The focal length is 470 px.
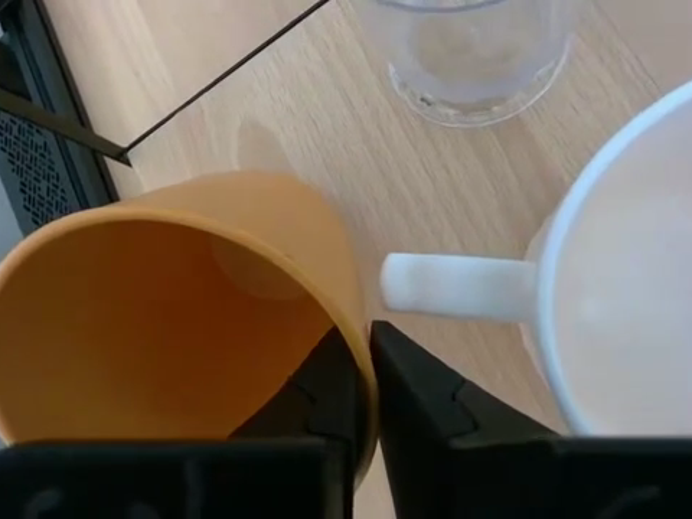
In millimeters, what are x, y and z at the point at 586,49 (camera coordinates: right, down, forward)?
(86, -75, 171)

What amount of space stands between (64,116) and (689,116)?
299 mm

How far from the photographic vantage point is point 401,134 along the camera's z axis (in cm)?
19.2

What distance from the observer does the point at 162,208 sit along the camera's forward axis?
3.23 inches

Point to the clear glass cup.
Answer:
(477, 58)

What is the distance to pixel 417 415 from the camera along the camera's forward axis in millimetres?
71

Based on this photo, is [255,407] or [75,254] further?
[255,407]

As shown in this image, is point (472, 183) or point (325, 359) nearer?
point (325, 359)

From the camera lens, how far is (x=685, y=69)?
0.645 ft

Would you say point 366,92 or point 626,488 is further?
point 366,92

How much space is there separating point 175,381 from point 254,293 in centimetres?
5.2

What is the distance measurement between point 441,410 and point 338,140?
0.153 metres

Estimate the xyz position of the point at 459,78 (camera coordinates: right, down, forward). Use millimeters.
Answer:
(42, -68, 179)

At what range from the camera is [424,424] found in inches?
2.64

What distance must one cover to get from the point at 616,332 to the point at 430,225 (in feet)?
0.380

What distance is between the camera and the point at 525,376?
17.3 centimetres

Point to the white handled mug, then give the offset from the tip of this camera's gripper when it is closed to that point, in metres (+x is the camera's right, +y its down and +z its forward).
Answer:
(665,260), offset (0.045, -0.020, -0.036)

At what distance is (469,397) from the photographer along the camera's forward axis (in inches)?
2.73

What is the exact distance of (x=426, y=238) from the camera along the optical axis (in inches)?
7.45
